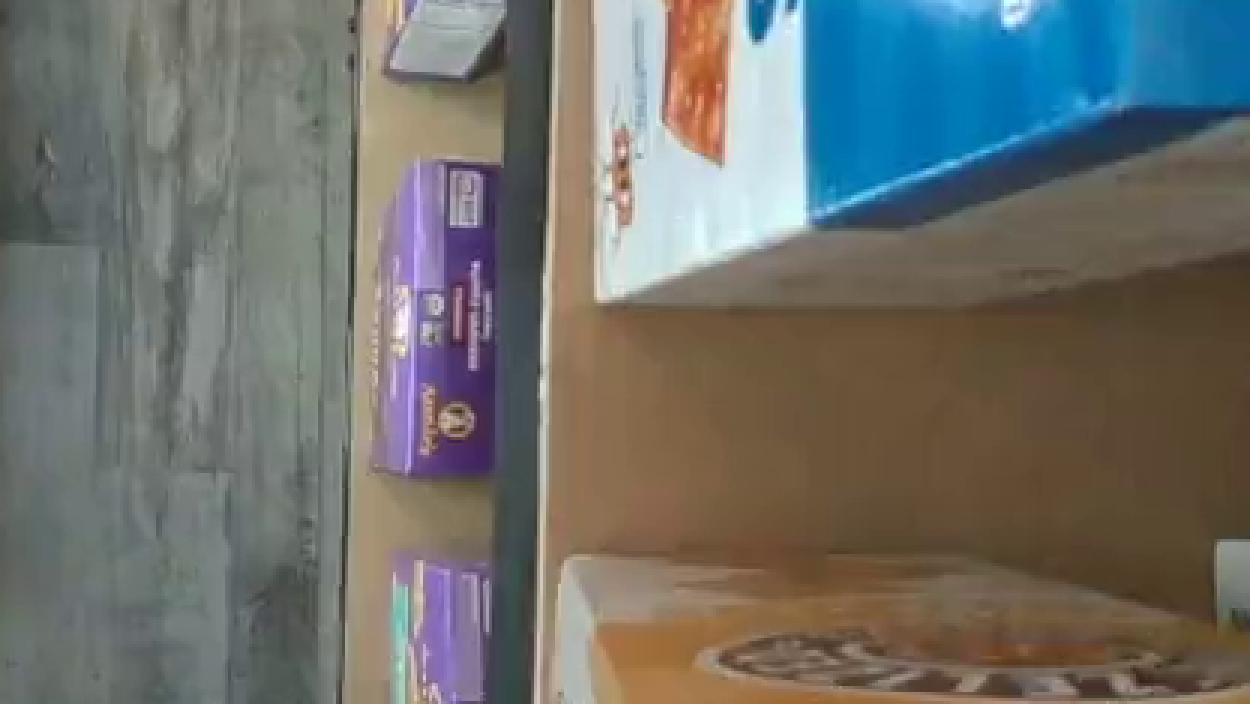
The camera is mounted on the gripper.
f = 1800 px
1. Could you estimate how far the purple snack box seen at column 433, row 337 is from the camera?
About 0.787 m
